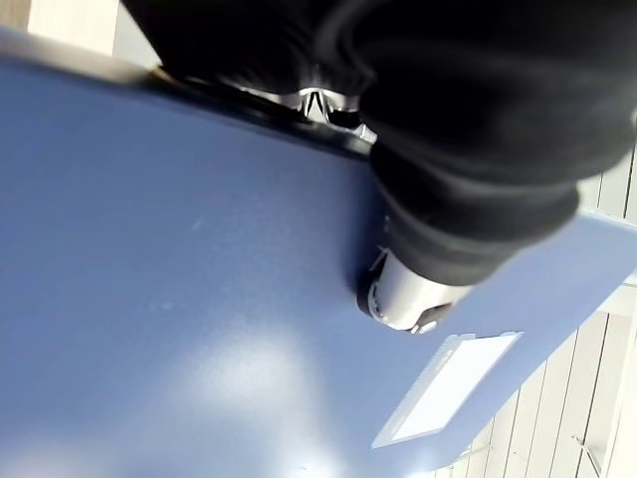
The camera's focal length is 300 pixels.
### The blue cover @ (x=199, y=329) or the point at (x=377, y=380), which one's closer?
the blue cover @ (x=199, y=329)

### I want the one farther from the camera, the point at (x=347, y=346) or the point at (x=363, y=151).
the point at (x=347, y=346)

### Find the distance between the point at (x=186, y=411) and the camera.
10.6 cm

